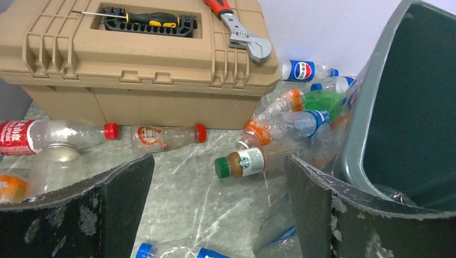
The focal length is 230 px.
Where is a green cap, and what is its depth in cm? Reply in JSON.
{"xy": [220, 162], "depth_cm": 45.5}
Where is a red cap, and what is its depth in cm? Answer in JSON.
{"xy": [200, 129], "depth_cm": 49.4}
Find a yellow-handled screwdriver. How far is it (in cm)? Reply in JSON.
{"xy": [156, 19], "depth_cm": 38.1}
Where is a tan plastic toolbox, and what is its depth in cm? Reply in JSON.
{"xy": [101, 76], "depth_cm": 34.4}
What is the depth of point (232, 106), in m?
0.46
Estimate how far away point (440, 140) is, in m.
0.36
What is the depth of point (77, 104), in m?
0.42
